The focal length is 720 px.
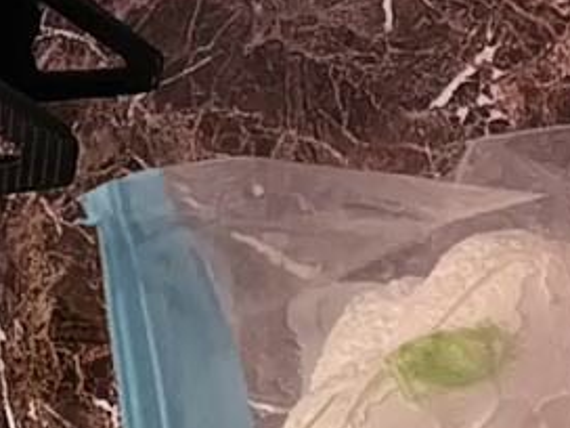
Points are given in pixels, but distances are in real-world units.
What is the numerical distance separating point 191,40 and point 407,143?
18.4 cm

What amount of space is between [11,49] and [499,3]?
21.3 centimetres

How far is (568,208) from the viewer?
0.831ft

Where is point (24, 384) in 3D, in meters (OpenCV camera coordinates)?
(-0.155, 0.104, 0.403)

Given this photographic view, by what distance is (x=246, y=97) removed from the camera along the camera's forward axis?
38.6cm

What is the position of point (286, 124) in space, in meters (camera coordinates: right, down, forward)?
(0.001, -0.045, 0.361)

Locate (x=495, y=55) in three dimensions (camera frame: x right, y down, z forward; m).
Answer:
(0.093, -0.068, 0.300)

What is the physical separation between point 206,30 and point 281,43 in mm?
68

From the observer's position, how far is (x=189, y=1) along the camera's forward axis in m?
0.457

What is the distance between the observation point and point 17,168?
7.32 inches

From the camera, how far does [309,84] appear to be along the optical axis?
36.2 centimetres

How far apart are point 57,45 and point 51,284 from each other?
217 mm

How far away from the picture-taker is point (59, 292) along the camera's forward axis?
41.8cm

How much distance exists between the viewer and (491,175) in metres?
0.279

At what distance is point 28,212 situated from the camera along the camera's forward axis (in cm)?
47.3

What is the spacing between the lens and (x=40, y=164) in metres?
0.186
